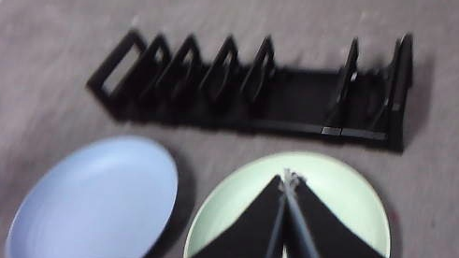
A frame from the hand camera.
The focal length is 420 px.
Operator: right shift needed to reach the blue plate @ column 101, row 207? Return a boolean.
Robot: false
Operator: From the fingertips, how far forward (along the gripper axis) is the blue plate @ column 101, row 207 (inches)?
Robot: about 12.2 inches
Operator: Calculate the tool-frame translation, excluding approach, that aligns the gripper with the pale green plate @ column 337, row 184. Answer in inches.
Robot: right 2.0 inches / down 6.7 inches
